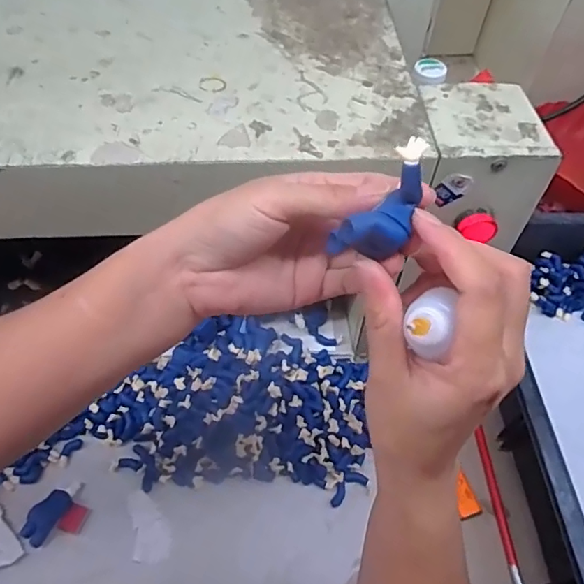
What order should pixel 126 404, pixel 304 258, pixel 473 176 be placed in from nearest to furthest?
pixel 304 258, pixel 473 176, pixel 126 404

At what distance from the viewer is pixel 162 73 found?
38.5cm

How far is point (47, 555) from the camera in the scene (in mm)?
450

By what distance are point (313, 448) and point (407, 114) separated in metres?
0.303

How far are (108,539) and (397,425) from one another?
13.47 inches

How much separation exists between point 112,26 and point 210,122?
154mm

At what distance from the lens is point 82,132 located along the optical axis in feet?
1.127

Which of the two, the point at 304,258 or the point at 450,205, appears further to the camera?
the point at 450,205

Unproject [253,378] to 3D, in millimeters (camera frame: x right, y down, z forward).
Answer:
(-38, 84, 504)

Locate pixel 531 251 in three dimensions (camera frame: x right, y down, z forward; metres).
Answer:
(0.272, -0.047, 0.595)

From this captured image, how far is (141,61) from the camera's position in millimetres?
396

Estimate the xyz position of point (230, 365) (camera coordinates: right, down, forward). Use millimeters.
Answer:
(-62, 72, 518)

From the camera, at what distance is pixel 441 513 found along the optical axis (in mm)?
261

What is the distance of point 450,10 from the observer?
86.3 centimetres

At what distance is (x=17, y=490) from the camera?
47.8 cm

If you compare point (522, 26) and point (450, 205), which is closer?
point (450, 205)

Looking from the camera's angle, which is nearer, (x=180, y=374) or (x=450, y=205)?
(x=450, y=205)

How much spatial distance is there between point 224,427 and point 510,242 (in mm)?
298

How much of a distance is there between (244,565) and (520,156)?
389 millimetres

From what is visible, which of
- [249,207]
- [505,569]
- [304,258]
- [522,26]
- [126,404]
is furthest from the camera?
[522,26]

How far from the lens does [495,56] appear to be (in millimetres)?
851

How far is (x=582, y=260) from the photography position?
604 millimetres

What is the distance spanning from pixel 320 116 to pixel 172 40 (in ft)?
0.494
